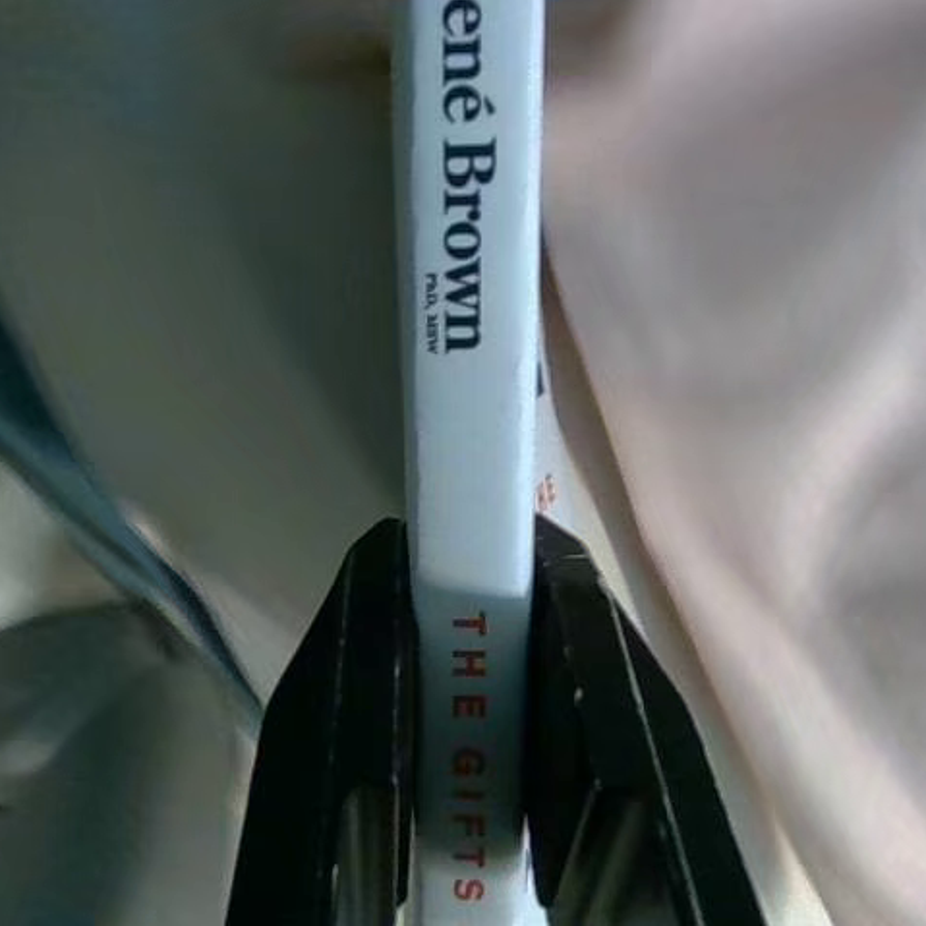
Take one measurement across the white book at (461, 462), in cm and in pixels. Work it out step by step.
Physical span: about 1.2 cm
Edge pixels: (408, 462), (534, 462)
Apparent span = 534 - 408 = 126 px
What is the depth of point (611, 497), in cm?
20.1
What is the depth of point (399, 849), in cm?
6.7
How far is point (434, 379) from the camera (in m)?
0.07
